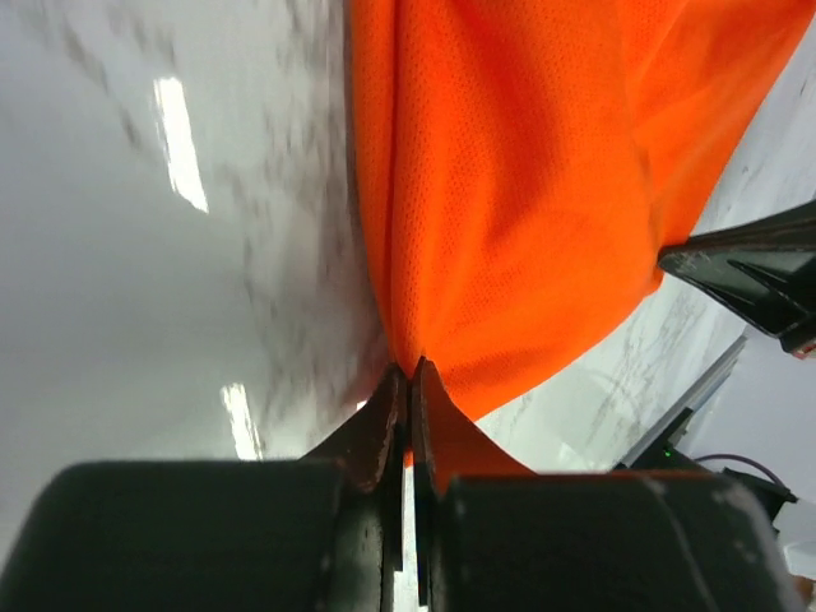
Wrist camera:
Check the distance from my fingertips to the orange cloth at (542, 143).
Around 3.1 inches, I'd say.
